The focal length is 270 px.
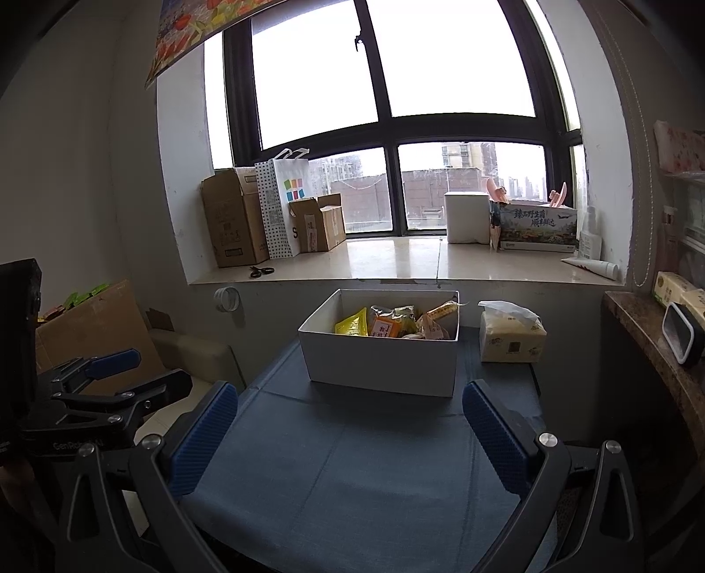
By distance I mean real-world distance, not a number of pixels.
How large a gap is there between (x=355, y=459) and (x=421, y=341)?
0.207m

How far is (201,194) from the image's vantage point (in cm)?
95.7

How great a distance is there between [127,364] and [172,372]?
106 mm

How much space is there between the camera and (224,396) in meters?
0.101

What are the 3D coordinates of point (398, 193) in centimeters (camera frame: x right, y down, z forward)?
(22.0, -47.6, 107.3)

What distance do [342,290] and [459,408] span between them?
38.8cm

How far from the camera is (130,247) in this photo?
101.4cm

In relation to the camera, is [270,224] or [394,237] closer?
[270,224]

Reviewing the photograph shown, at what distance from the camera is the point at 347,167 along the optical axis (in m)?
1.117

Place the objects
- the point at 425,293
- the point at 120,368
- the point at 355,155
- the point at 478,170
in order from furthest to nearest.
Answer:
the point at 355,155, the point at 478,170, the point at 425,293, the point at 120,368

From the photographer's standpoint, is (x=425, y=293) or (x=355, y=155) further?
(x=355, y=155)

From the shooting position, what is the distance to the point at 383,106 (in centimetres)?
91.2

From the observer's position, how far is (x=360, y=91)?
92.6 cm

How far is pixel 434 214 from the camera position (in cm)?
108.9

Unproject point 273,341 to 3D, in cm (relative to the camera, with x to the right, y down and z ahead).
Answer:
(-24.8, 12.3, 88.9)

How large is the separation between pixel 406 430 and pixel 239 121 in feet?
4.913

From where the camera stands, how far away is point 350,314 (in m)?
0.678

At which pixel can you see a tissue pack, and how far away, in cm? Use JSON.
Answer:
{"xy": [510, 340], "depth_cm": 45.9}
